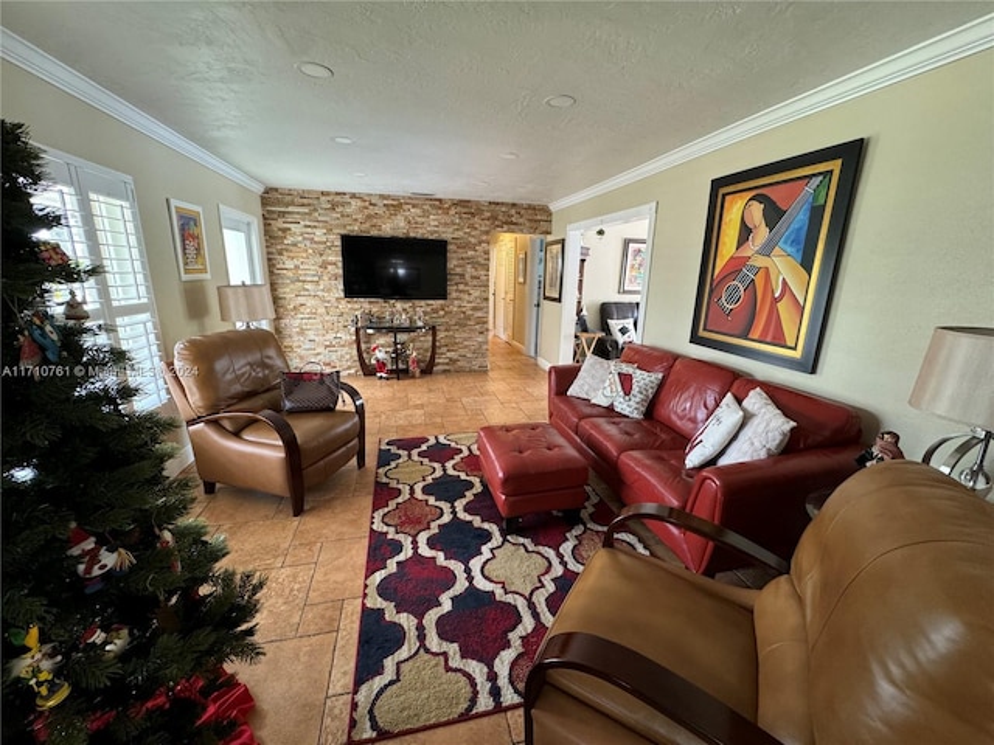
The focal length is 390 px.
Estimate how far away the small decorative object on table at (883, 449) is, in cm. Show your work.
Opposite edges: (856, 461), (902, 451)
True span ≈ 19.5 cm
Apparent span = √((902 - 856)² + (461 - 451)²) = 47 px
Distance from the camera = focal length · true span / apparent span = 390 · 19.5 / 47 = 161.8 cm
